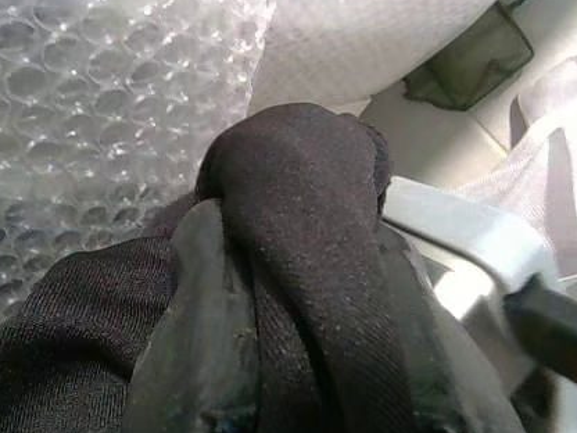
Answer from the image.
From the viewpoint of this photo, the spot at 289,158 is 8 cm away.
The distance between the lens and the spot at 285,194 is 8 cm.
Comparing the spot at 129,145 and the spot at 64,340, the more distant object is the spot at 129,145.
The image puts the spot at 0,419 at a depth of 9 cm.
The spot at 31,72 sits 10 cm from the camera.
